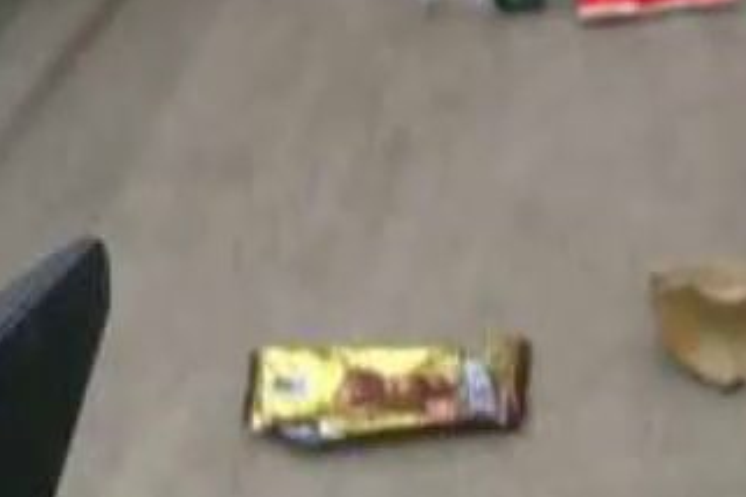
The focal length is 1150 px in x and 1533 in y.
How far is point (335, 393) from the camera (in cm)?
82.3
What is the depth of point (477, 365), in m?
0.822
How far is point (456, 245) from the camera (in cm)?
96.6
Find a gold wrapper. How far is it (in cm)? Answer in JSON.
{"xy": [317, 393], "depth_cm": 82.5}
